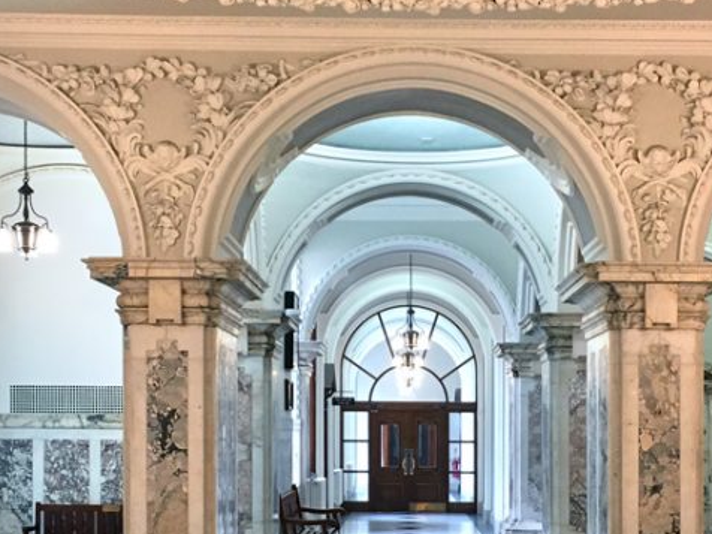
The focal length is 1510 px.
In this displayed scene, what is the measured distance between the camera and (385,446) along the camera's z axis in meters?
31.4

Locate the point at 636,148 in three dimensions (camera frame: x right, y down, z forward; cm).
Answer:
(180, -76, 967)

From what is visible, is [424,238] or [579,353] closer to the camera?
[579,353]

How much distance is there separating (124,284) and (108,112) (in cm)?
110

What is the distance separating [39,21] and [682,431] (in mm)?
4821

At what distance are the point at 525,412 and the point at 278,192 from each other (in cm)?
468

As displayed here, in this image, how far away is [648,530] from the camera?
9.47 metres

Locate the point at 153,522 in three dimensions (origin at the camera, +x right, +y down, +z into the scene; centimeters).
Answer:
(-128, 161, 957)

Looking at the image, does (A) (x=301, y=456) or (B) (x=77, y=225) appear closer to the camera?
(B) (x=77, y=225)

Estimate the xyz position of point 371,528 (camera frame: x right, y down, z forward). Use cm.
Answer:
(25, 423, 2438)

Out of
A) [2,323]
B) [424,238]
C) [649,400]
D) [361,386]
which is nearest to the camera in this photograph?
[649,400]

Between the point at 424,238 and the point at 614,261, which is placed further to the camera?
the point at 424,238

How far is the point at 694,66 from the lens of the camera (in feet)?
31.8

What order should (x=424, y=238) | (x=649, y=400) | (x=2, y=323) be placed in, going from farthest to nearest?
(x=424, y=238)
(x=2, y=323)
(x=649, y=400)

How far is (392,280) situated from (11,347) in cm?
1316

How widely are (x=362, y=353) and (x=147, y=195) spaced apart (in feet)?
87.3

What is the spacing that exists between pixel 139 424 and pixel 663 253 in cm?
349

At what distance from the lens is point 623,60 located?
31.9ft

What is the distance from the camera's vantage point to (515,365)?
723 inches

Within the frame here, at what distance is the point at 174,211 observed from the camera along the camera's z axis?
31.8 feet

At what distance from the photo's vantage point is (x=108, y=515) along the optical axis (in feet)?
44.2

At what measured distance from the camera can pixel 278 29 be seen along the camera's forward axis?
972cm

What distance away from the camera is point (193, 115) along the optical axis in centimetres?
978
